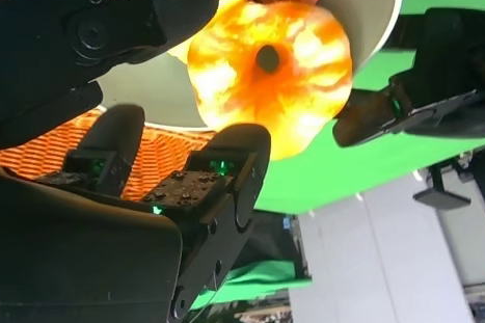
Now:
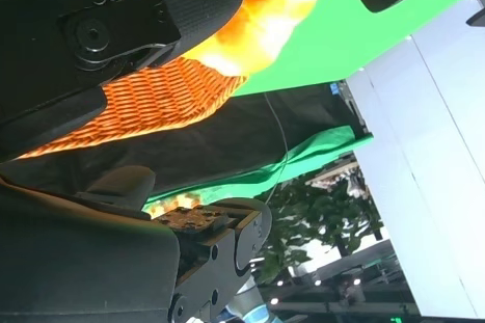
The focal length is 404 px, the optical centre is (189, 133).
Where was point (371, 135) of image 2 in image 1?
[310, 279]
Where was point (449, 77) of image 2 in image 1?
[390, 246]
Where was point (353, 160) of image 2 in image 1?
[287, 304]
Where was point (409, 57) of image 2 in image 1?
[358, 217]
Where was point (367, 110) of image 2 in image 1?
[310, 255]
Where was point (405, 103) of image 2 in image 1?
[347, 259]
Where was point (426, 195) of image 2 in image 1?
out of view
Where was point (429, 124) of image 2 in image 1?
[365, 286]
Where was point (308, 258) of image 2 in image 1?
out of view
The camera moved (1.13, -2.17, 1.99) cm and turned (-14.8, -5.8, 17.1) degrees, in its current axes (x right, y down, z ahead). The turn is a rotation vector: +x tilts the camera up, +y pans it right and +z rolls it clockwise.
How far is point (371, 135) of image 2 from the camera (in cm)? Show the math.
Same point in image 1: (310, 279)
Lens distortion: small
With the camera's turn undone = (310, 279) rotated by (14.8, 5.8, -17.1) degrees = (372, 127)
Disparity in y = 127 - 135 = -8 px, too small to triangulate
Depth ≈ 116.7 cm
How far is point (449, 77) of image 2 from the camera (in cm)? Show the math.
Same point in image 1: (390, 246)
Lens distortion: small
With the camera's turn undone = (390, 246) rotated by (14.8, 5.8, -17.1) degrees = (449, 72)
Disparity in y = 72 - 77 = -5 px, too small to triangulate
Depth ≈ 198.7 cm
